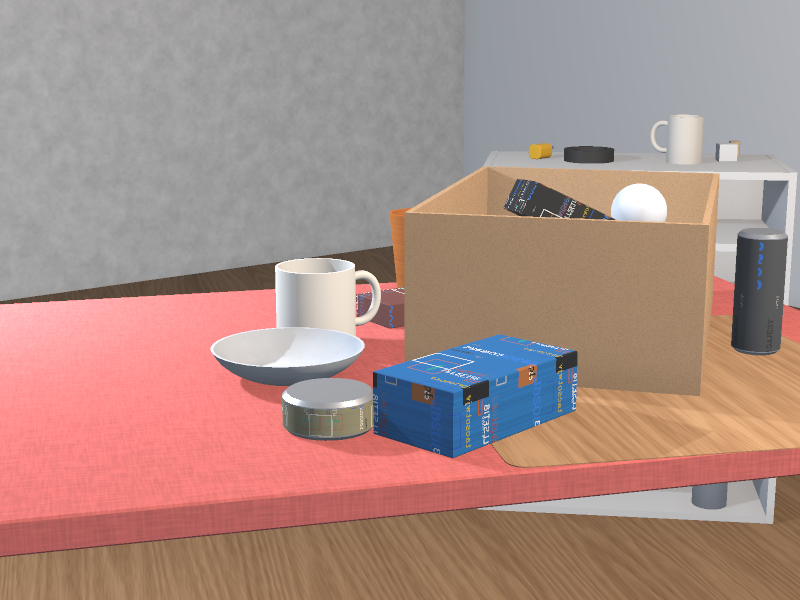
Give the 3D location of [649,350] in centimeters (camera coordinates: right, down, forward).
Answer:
(24.5, 5.0, 124.1)

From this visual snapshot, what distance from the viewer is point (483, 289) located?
1272 mm

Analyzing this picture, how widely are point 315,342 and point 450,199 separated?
0.764 feet

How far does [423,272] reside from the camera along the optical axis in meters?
1.28

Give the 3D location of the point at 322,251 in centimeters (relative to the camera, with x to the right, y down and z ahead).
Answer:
(-32.1, -20.1, 522.6)

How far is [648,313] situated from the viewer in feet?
4.05

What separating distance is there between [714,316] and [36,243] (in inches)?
132.41

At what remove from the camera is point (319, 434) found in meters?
1.11

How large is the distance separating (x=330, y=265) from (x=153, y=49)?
337.6cm

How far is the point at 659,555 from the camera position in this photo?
2355 mm

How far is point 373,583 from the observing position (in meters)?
2.24

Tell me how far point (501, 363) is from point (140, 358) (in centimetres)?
44.6

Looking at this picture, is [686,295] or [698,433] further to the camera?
[686,295]

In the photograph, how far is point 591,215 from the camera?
1.36 metres

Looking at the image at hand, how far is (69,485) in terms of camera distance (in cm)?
101.1

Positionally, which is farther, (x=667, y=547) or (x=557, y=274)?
(x=667, y=547)

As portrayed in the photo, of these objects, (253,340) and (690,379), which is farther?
(253,340)
